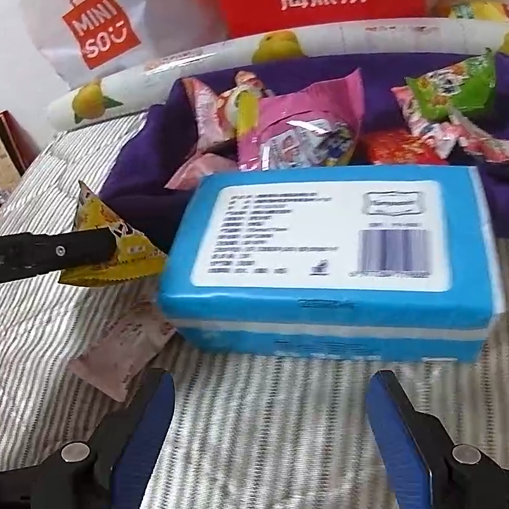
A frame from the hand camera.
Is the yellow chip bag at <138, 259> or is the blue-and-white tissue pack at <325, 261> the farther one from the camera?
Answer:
The yellow chip bag is more distant.
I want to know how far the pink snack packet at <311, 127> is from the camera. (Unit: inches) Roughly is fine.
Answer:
Its depth is about 9 in.
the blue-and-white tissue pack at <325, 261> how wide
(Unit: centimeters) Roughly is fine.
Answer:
Something like 10 cm.
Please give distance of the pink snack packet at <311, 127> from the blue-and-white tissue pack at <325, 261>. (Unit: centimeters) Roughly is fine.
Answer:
Best guess: 11 cm.
